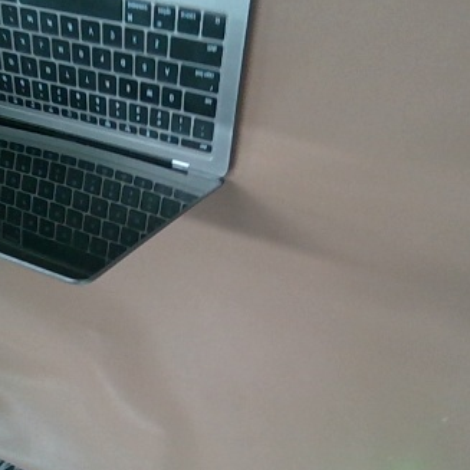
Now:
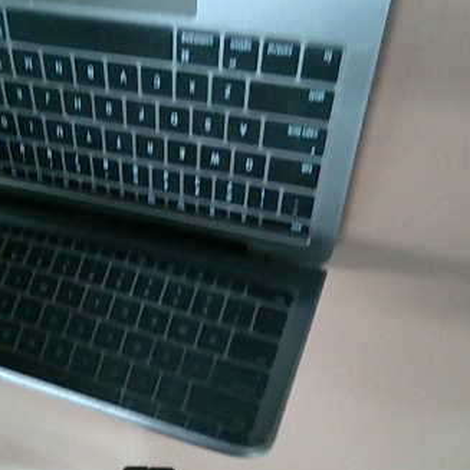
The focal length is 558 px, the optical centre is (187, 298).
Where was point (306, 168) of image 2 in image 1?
[208, 101]
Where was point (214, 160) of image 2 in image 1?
[149, 94]
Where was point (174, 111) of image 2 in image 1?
[123, 57]
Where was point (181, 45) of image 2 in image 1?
[128, 9]
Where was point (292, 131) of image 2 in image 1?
[198, 73]
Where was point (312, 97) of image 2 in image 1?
[209, 49]
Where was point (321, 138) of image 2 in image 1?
[216, 79]
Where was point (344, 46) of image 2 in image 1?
[226, 15]
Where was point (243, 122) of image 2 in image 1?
[167, 66]
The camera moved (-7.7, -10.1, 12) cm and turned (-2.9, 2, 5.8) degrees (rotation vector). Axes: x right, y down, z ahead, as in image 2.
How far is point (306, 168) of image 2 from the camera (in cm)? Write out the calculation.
Same point in image 1: (208, 101)
Lens distortion: small
Corrected for the turn = (208, 101) rotated by (2.9, -2, -5.8) degrees = (167, 69)
Parallax in x = 167 - 306 = -139 px
Pixels from centre = 167 - 187 = -20 px
Depth = (focal length × move right - pixels from centre × move ahead) / parallax = (558 × (-7.7) - (-20) × 12) / (-139) = (-4296.6 - (-240)) / (-139) = -4056.6 / (-139) = 29.2 cm
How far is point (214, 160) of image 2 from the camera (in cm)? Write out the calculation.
Same point in image 1: (149, 94)
Lens distortion: small
Corrected for the turn = (149, 94) rotated by (2.9, -2, -5.8) degrees = (106, 67)
Parallax in x = 106 - 214 = -108 px
Pixels from centre = 106 - 187 = -81 px
Depth = (focal length × move right - pixels from centre × move ahead) / parallax = (558 × (-7.7) - (-81) × 12) / (-108) = (-4296.6 - (-972)) / (-108) = -3324.6 / (-108) = 30.8 cm
